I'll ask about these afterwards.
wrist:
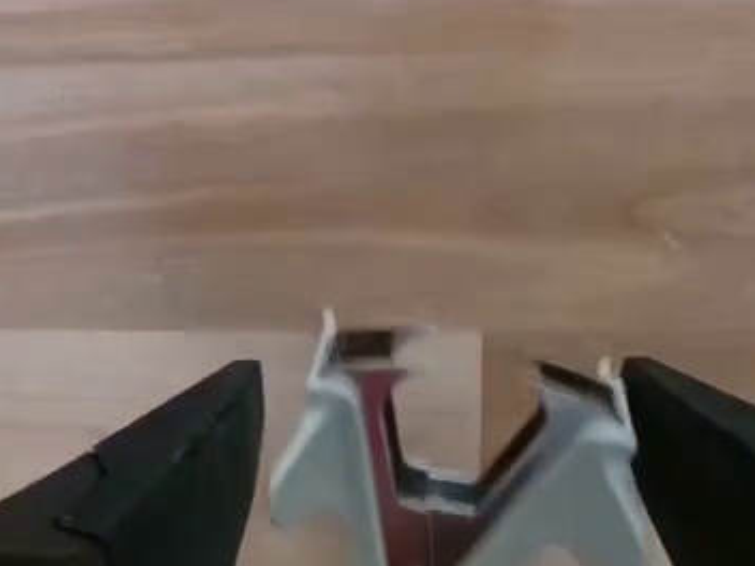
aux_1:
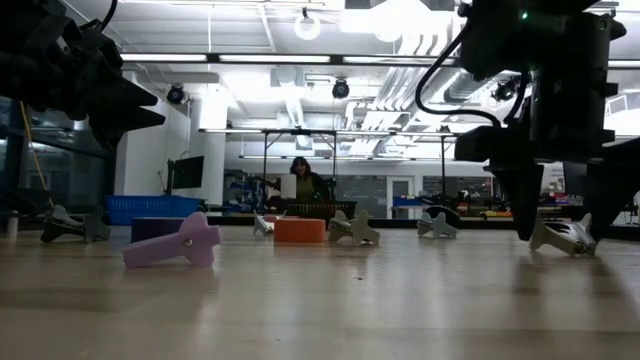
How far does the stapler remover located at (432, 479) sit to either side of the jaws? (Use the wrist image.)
left by 0.002 meters
